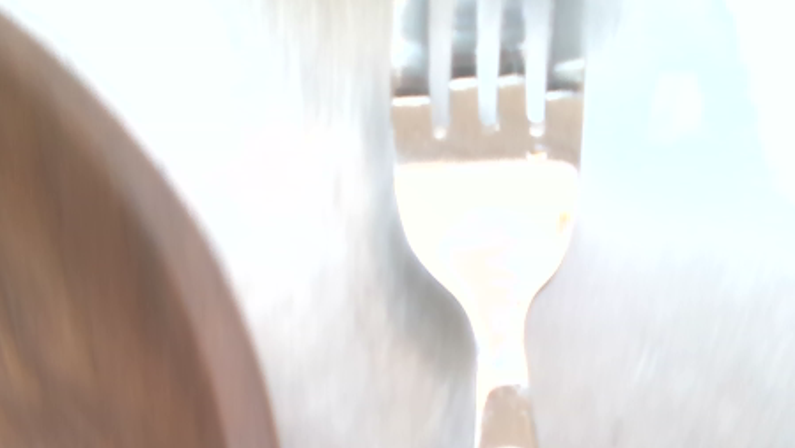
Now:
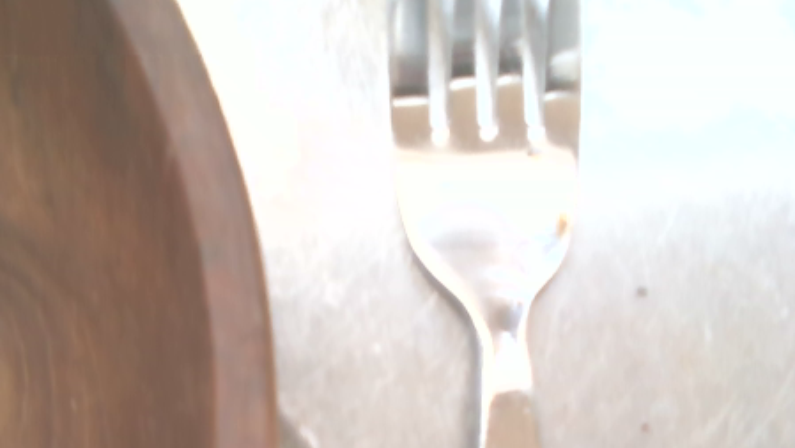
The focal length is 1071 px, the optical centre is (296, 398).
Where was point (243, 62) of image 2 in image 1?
[261, 226]
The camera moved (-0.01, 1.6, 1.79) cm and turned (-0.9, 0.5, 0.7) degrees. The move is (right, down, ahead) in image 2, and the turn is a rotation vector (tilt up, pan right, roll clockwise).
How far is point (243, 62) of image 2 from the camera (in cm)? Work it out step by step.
Same point in image 1: (261, 226)
Lens distortion: small
Without the rotation = (261, 226) rotated by (0.9, -0.5, -0.7) degrees = (249, 209)
Parallax in y = 209 - 62 = 147 px
Pixels from centre = 209 - 398 = -189 px
Depth = (focal length * move down - pixels from centre * move ahead) / parallax = (1071 * 1.6 - (-189) * 1.79) / 147 = (1713.6 - (-338.31)) / 147 = 2051.91 / 147 = 14.0 cm
